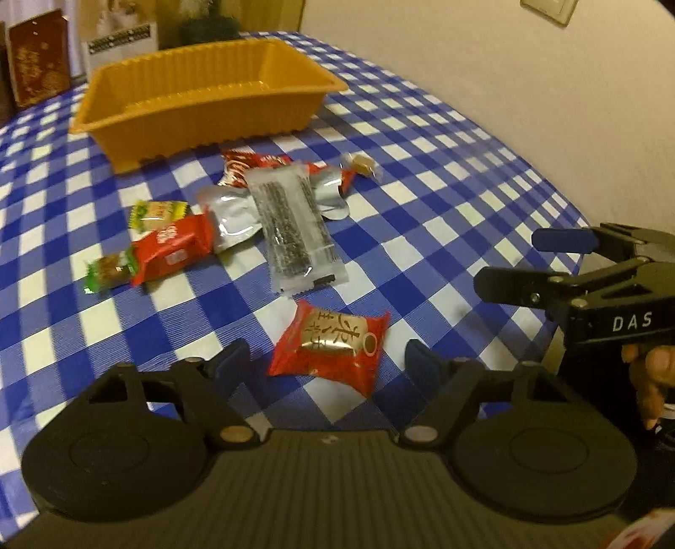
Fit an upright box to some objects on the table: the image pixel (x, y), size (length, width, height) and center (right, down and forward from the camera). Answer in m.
green candy wrapper: [111, 271]; [0.041, 0.022, 0.016]; [-0.150, 0.001, 0.170] m

